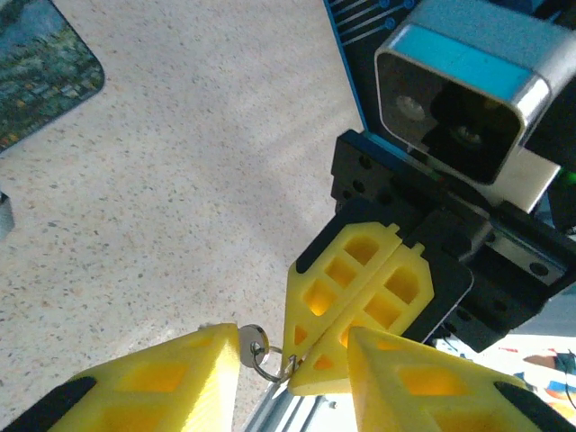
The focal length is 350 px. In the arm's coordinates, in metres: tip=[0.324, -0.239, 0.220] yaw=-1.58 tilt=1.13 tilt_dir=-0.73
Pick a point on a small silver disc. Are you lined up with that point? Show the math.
Small silver disc: pixel (251, 344)
Spot straight below the gripper: (20, 325)
Gap right in the picture ≈ 0.028 m
Gap up in the picture ≈ -0.004 m
Picture right, in the arm's axes = (cos(yaw), sin(yaw)) = (cos(-1.58), sin(-1.58)) = (-0.009, -1.000)
Picture up, in the arm's axes = (-sin(yaw), cos(yaw)) = (1.000, -0.009)
Move = gap right · picture right + gap up · picture up = 0.028 · (-0.009, -1.000) + (-0.004) · (1.000, -0.009) = (-0.004, -0.028) m
New position = tip + move = (0.324, -0.239) + (-0.004, -0.028) = (0.320, -0.267) m
Length of the move = √((-0.004)² + (-0.028)²) = 0.028 m
Lined up (within 0.02 m)? 0.028 ≥ 0.02, so no
